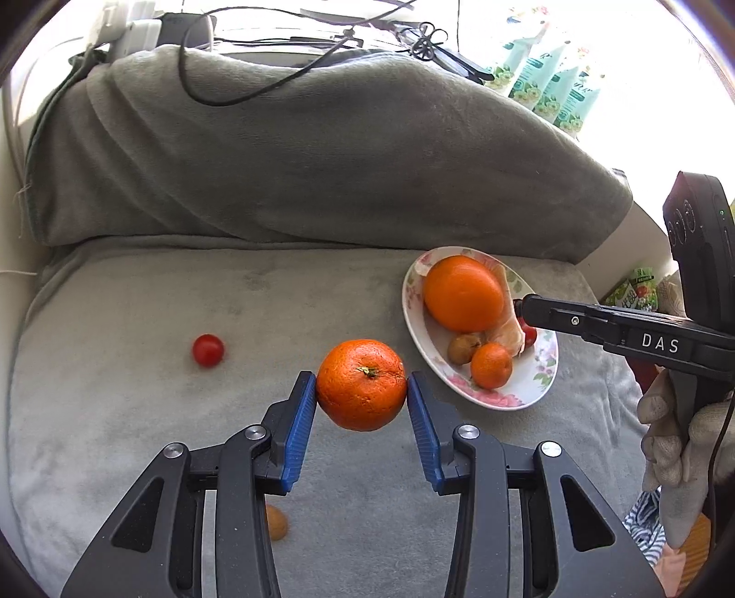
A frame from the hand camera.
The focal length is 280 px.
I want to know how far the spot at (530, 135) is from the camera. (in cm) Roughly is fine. Around 21 cm
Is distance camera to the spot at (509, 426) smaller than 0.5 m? Yes
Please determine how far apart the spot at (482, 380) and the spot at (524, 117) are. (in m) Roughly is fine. Around 0.25 m
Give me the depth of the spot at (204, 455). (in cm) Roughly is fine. Around 7 cm
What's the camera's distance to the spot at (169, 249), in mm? Around 241 mm
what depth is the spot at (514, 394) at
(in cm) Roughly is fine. Around 21 cm
